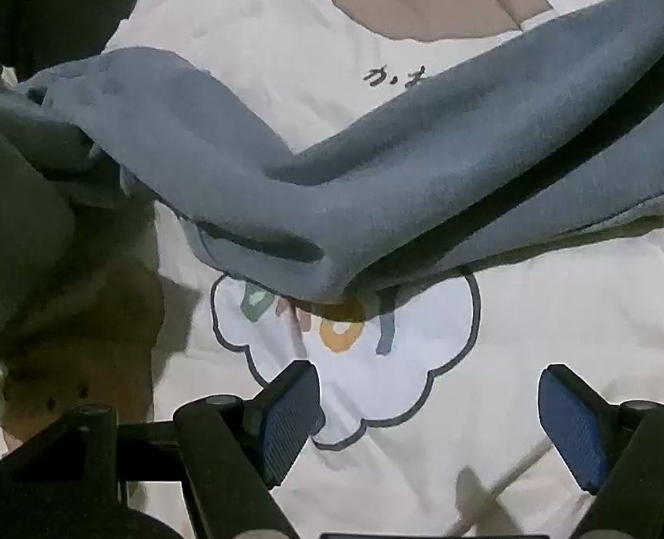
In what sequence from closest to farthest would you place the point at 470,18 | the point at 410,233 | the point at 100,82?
the point at 410,233 < the point at 470,18 < the point at 100,82

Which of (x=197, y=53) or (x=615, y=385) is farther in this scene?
(x=197, y=53)

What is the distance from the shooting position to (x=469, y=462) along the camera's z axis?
0.826 ft

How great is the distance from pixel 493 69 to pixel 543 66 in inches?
1.05

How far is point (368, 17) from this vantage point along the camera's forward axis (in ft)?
1.260

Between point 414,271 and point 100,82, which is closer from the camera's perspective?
point 414,271

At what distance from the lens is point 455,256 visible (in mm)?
278

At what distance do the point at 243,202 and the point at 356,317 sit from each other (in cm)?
8.4

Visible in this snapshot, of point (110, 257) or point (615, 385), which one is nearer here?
point (615, 385)

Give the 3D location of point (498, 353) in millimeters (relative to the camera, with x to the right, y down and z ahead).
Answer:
(75, 39, 261)

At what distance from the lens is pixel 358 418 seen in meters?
0.289

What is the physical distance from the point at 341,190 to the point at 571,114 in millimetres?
122

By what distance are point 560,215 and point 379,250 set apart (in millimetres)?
86

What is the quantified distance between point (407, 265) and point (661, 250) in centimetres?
12.3

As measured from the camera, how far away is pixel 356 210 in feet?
0.919

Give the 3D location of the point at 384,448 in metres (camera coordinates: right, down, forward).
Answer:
(0.023, 0.087, 0.277)

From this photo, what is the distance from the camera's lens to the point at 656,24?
0.227m

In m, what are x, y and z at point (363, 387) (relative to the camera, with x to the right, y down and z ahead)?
(0.015, 0.059, 0.293)

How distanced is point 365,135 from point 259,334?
0.418 ft

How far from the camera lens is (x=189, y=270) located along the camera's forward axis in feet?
1.292

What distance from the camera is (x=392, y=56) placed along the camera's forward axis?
360 mm

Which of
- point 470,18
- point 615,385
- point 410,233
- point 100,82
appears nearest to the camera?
point 615,385

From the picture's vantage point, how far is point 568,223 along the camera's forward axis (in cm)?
25.2
